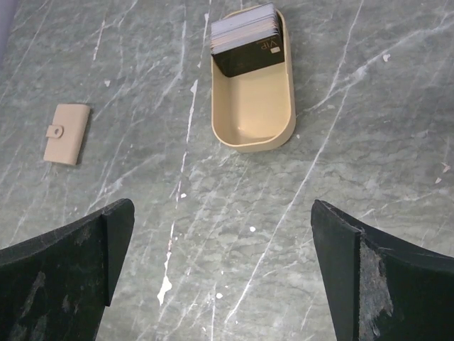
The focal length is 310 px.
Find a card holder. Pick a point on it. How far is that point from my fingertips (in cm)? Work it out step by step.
Where the fingertips would meet: pixel (221, 207), depth ≈ 14.9 cm
Card holder: pixel (65, 131), depth ≈ 52.7 cm
Ahead = object depth - fingertip depth = 52.7 - 14.9 = 37.8 cm
Right of the fingertips ≈ -28.3 cm
Down from the fingertips ≈ -8.4 cm
Straight-line distance = √(ahead² + right² + down²) = √(37.8² + (-28.3)² + (-8.4)²) = 48.0 cm
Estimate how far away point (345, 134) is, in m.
0.373
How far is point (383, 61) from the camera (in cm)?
37.4
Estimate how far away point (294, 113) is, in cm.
37.7
